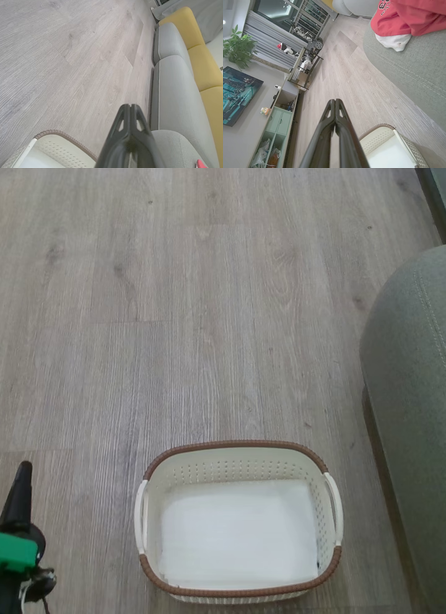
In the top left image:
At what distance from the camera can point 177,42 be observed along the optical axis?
6.532ft

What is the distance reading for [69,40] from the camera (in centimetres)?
88.9

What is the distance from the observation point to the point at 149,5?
10.942 ft

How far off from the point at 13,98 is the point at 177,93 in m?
1.06

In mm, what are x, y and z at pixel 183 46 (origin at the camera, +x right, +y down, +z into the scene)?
(984, -513, 2205)

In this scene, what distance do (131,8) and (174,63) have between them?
3.260 ft

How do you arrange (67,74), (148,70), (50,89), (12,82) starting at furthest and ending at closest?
1. (148,70)
2. (67,74)
3. (50,89)
4. (12,82)

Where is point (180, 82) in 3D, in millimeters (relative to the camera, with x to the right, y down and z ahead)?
(577, -19, 1349)

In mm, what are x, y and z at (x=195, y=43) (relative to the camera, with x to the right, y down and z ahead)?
(1445, -715, 2755)

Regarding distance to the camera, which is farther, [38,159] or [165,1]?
[165,1]

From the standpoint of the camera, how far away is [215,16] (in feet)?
10.16

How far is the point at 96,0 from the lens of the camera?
1.36 m

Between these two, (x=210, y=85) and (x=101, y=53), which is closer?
(x=101, y=53)

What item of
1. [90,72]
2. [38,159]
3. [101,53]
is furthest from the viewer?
[101,53]

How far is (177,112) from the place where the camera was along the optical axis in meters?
1.09

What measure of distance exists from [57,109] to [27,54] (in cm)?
22.6

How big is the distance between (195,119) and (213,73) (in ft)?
4.26

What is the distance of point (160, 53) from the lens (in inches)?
76.45

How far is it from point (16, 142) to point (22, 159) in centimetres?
19.2

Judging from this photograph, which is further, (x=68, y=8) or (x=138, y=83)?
(x=138, y=83)

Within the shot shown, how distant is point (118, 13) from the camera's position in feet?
5.51

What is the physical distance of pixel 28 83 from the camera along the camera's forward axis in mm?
614

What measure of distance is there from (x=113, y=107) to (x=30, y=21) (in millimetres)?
562
